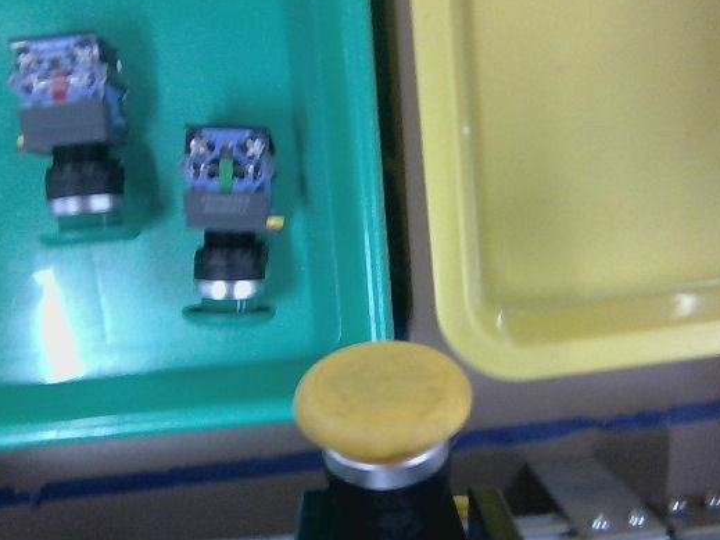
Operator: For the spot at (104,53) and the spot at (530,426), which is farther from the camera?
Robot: the spot at (530,426)
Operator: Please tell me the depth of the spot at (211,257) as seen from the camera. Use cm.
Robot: about 29 cm
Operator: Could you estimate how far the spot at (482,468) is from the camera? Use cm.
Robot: about 34 cm
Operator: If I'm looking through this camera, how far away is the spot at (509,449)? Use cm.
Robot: about 34 cm
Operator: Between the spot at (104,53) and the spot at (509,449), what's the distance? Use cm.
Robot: about 28 cm
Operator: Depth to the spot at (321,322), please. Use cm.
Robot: about 33 cm
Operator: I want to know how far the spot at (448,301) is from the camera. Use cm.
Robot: about 29 cm
